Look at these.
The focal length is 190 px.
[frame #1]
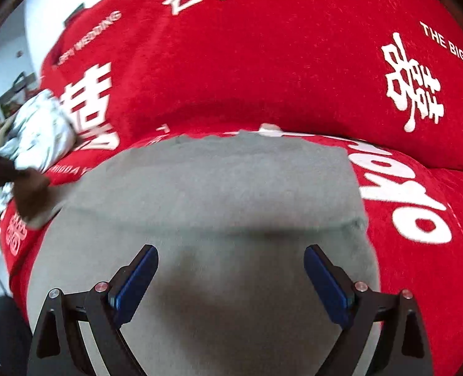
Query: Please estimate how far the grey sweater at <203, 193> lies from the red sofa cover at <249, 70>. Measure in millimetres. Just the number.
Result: 228
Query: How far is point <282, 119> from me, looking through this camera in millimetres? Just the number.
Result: 325
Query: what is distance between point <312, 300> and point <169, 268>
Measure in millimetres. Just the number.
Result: 116
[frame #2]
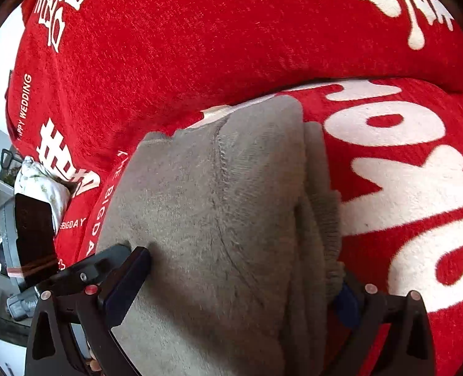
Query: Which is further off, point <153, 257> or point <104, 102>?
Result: point <104, 102>
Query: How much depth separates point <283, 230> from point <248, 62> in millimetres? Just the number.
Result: 71
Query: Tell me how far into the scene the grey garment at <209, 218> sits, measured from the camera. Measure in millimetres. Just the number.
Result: 107
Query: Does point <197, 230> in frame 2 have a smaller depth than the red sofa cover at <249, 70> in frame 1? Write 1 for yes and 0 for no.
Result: 1
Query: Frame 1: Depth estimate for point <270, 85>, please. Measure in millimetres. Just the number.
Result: 284
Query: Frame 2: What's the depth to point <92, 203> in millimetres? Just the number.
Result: 439
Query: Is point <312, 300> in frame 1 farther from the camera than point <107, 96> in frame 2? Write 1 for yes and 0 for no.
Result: 0
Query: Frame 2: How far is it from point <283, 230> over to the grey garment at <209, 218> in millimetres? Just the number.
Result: 41
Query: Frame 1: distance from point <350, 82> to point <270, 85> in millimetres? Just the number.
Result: 142
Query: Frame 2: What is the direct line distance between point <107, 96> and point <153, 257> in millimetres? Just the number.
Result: 247
